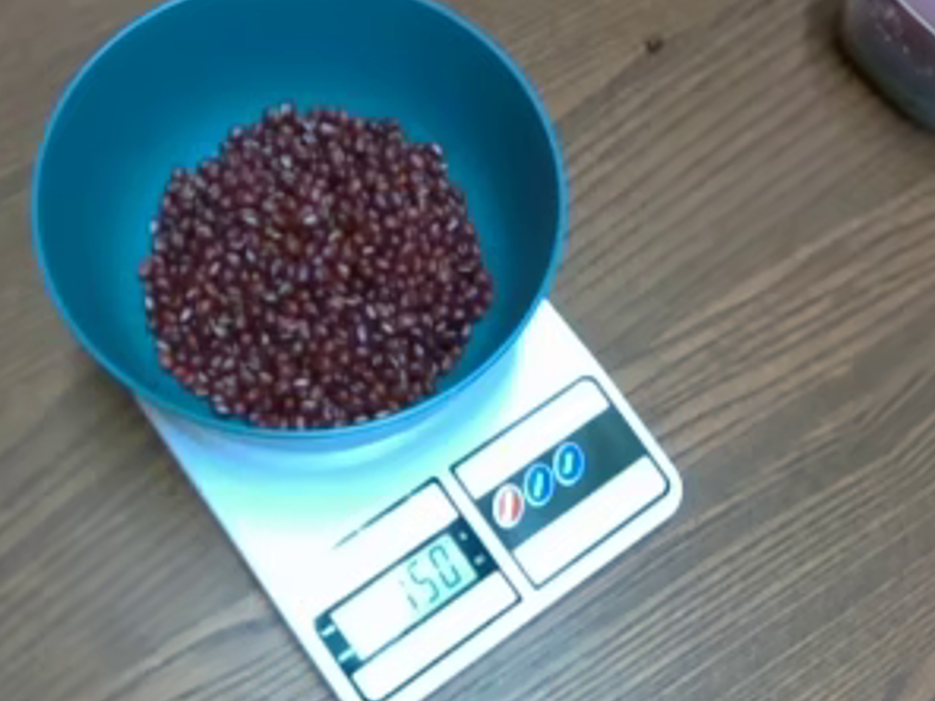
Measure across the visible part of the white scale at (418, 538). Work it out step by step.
Real size ≈ 15.1 cm
Opposite edges: (258, 574), (589, 354)
Apparent size = √((589 − 258)² + (574 − 354)²) = 397 px
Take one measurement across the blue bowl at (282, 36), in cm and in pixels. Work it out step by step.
Real size ≈ 16.8 cm
Opposite edges: (33, 208), (563, 208)
Apparent size = 563 − 33 = 530 px
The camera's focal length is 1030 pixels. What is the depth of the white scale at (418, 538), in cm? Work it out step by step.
Distance from the camera = focal length × real size ÷ apparent size = 1030 × 15.1 ÷ 397 = 39.2 cm
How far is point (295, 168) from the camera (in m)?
0.377
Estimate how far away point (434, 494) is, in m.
0.379
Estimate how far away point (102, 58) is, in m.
0.331
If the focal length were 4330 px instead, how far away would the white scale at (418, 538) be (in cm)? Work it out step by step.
Distance from the camera = focal length × real size ÷ apparent size = 4330 × 15.1 ÷ 397 = 164.7 cm
